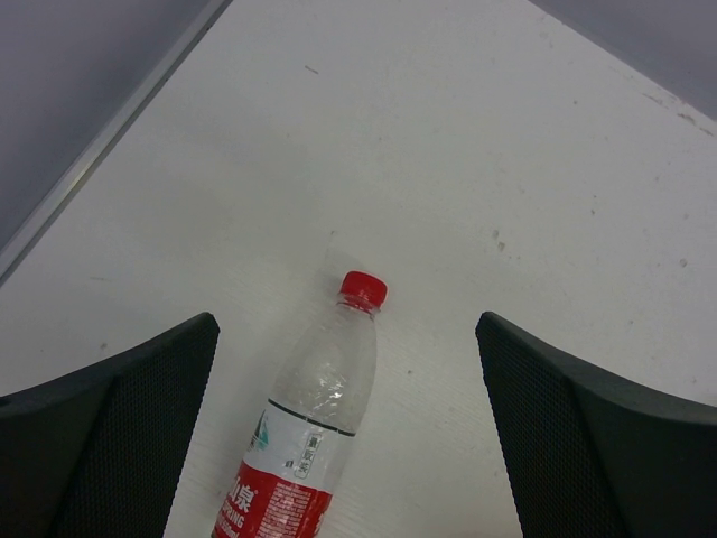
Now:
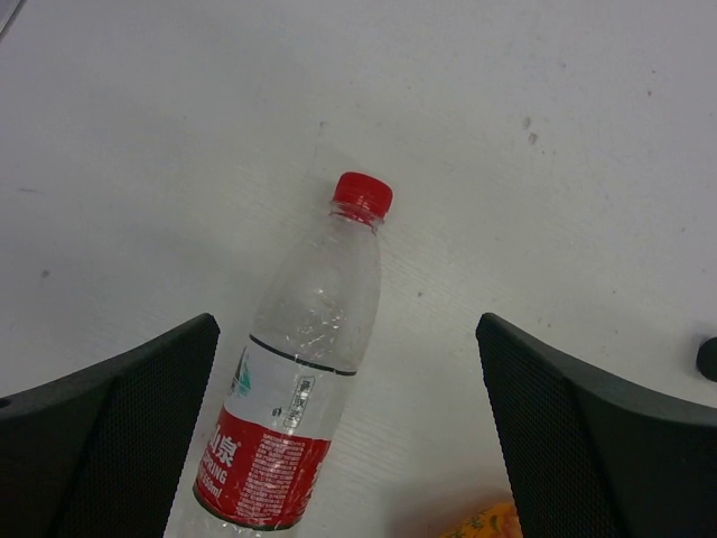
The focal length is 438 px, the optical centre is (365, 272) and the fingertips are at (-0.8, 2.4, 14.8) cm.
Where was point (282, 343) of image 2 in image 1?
[296, 406]
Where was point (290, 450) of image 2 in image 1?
[298, 498]
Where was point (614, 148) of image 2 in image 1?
[568, 254]
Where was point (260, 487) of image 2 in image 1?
[272, 530]
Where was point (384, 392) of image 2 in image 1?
[378, 458]
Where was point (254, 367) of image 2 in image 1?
[272, 425]
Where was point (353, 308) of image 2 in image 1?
[354, 379]
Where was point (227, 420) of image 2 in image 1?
[247, 472]
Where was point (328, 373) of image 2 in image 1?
[332, 432]
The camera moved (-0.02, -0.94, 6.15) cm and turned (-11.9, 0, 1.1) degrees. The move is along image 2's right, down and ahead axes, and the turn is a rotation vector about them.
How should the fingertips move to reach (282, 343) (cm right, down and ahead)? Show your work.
Same point in image 1: (296, 406)
Lens distortion: small
Corrected for the turn = (296, 406) rotated by (11.9, 0, -1.1) degrees = (300, 312)
Disparity in y = 312 - 343 = -31 px
Pixels from centre = 312 - 272 = 40 px
Depth = (focal length * move down - pixels from centre * move ahead) / disparity = (438 * (-0.94) - 40 * 6.15) / (-31) = (-411.72 - 246) / (-31) = -657.72 / (-31) = 21.2 cm
Right of the camera = (x - centre x) * depth / focal length = (282 - 365) * 21.2 / 438 = -4.0 cm
Down from the camera = (y - centre y) * depth / focal length = (343 - 272) * 21.2 / 438 = 3.4 cm
Offset = (right, down, depth) - fingertips = (-4.0, 3.4, 21.2) - (-0.8, 2.4, 14.8) = (-3.2, 1.0, 6.4) cm
If I closed now, would that point be between the fingertips? no
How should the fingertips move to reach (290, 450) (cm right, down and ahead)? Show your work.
Same point in image 1: (298, 498)
Lens distortion: small
Corrected for the turn = (298, 498) rotated by (11.9, 0, -1.1) degrees = (306, 394)
Disparity in y = 394 - 450 = -56 px
Pixels from centre = 394 - 272 = 122 px
Depth = (focal length * move down - pixels from centre * move ahead) / disparity = (438 * (-0.94) - 122 * 6.15) / (-56) = (-411.72 - 750.3) / (-56) = -1162.02 / (-56) = 20.8 cm
Right of the camera = (x - centre x) * depth / focal length = (290 - 365) * 20.8 / 438 = -3.6 cm
Down from the camera = (y - centre y) * depth / focal length = (450 - 272) * 20.8 / 438 = 8.5 cm
Offset = (right, down, depth) - fingertips = (-3.6, 8.5, 20.8) - (-0.8, 2.4, 14.8) = (-2.8, 6.1, 6.0) cm
If I closed now, would that point be between the fingertips? no
